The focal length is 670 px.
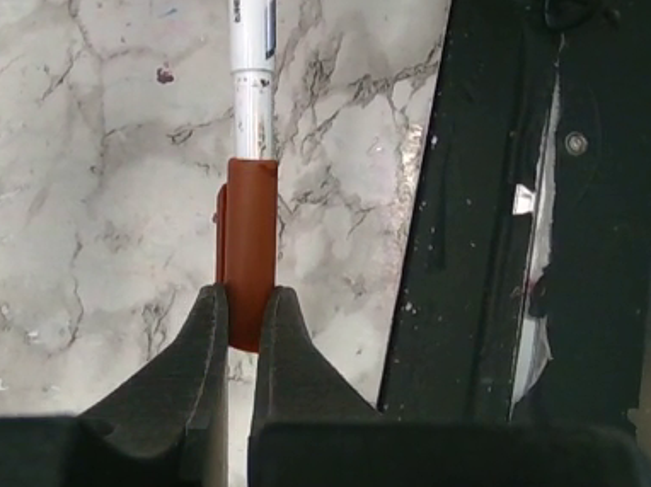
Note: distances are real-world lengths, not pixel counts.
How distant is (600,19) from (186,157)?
23.9 centimetres

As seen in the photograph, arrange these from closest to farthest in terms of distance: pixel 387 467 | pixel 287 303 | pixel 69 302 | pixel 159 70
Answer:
1. pixel 387 467
2. pixel 287 303
3. pixel 69 302
4. pixel 159 70

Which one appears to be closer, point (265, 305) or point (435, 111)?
point (265, 305)

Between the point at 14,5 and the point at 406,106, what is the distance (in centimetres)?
21.3

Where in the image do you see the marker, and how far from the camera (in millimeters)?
[249,24], 135 millimeters

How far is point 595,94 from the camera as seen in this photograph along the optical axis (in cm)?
36.4

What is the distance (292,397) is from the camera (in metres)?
0.087

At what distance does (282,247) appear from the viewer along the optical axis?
1.082 feet

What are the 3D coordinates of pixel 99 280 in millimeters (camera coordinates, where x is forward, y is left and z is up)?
(316, 109, -18)

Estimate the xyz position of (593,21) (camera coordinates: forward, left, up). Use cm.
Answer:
(37.1, -14.8, 12.3)

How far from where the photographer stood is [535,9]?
1.212 ft

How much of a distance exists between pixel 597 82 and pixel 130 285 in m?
0.267

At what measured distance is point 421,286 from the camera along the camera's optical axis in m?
0.336

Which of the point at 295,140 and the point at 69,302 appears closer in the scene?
the point at 69,302

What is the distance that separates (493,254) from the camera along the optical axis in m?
0.343

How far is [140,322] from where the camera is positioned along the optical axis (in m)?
0.315

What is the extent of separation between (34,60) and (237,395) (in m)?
0.279

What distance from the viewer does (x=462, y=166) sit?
0.349 m
